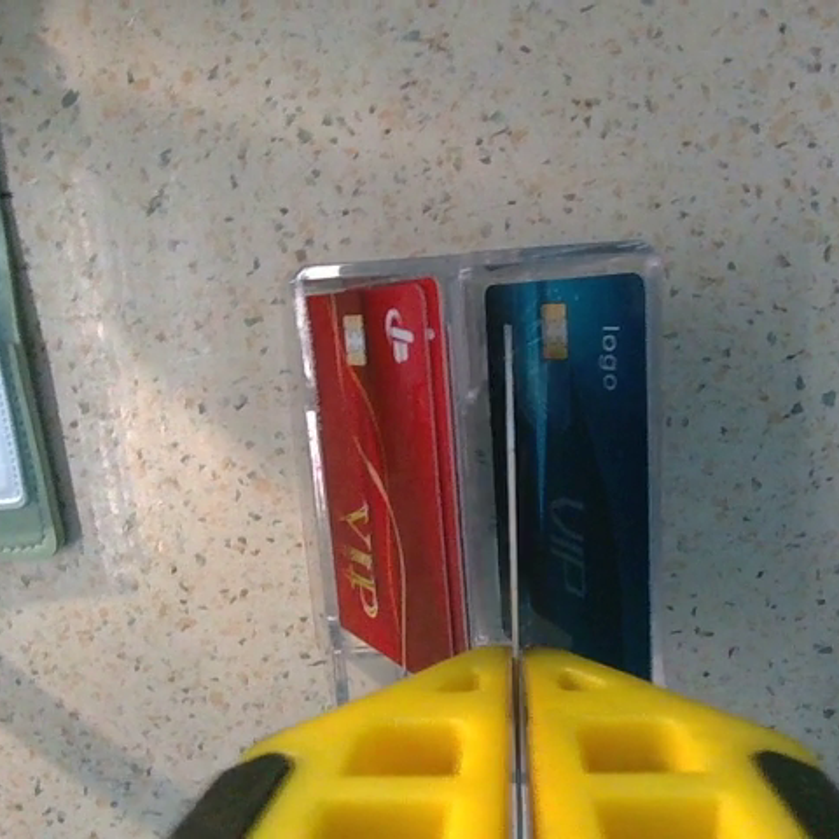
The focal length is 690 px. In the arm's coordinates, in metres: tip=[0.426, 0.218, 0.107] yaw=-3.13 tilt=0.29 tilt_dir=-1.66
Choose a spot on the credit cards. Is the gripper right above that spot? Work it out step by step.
Credit cards: at (415, 464)
Where the gripper would land: (509, 568)
Gap right in the picture ~ -0.019 m
Gap up in the picture ~ 0.018 m
Picture right, in the arm's axes = (cos(yaw), sin(yaw)) = (cos(-3.13), sin(-3.13)) = (-1.000, -0.012)
Picture up, in the arm's axes = (-sin(yaw), cos(yaw)) = (0.012, -1.000)
Move = gap right * picture right + gap up * picture up = -0.019 * (-1.000, -0.012) + 0.018 * (0.012, -1.000) = (0.019, -0.018) m
Target = tip + move = (0.426, 0.218) + (0.019, -0.018) = (0.445, 0.200) m
Length of the move = sqrt(0.019**2 + (-0.018)**2) = 0.026 m
Lined up (within 0.02 m)? 0.026 >= 0.02, so no
